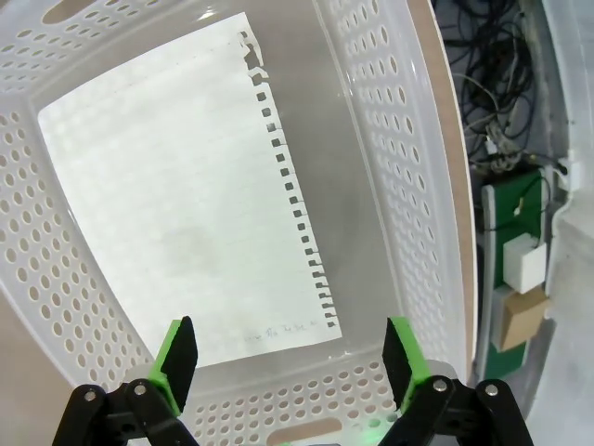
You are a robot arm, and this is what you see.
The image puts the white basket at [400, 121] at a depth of 0.129 m.
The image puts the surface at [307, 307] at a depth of 0.223 m.
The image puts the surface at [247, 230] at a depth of 0.198 m.
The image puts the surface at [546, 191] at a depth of 1.037 m.
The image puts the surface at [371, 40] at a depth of 0.121 m.
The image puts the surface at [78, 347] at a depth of 0.159 m.
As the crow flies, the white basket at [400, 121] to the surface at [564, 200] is 1.420 m.
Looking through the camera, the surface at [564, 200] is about 1.075 m away.
